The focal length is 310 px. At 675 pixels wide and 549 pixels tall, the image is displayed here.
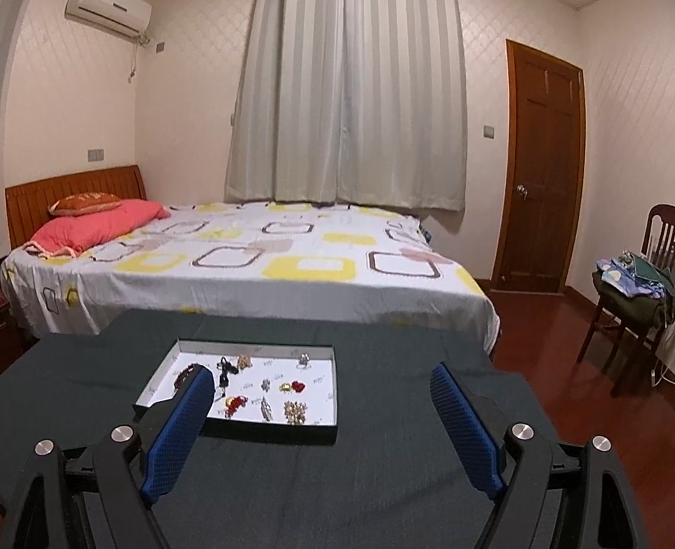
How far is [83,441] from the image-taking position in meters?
0.313

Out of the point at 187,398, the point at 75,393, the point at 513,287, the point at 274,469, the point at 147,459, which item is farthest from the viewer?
the point at 513,287

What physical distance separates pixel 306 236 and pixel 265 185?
100.9 cm

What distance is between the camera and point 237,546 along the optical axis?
23.3 cm

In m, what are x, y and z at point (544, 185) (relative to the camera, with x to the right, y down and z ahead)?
(1.631, -0.712, 1.979)

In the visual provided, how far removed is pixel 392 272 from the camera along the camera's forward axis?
2.877ft

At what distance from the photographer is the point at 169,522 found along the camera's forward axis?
241mm

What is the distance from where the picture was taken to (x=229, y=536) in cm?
24.4

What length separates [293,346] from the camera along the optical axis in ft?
1.922

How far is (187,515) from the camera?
258 millimetres

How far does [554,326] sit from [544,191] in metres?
1.037

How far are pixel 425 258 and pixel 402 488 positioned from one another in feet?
2.720

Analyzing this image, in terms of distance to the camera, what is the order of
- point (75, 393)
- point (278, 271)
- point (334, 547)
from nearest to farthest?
point (334, 547) → point (75, 393) → point (278, 271)

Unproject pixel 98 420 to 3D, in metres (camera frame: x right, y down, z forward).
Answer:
(-0.399, 0.241, 0.363)

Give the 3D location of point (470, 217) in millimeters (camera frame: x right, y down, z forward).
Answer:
(976, -422, 2121)

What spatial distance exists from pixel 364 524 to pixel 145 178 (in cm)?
266.1

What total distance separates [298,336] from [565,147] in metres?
2.554

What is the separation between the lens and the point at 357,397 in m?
0.495

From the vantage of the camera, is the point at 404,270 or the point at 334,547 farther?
the point at 404,270

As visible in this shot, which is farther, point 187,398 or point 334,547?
point 334,547

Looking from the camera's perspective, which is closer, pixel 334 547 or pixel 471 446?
pixel 471 446

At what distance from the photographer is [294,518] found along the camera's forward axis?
0.280 m

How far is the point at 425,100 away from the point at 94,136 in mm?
2311
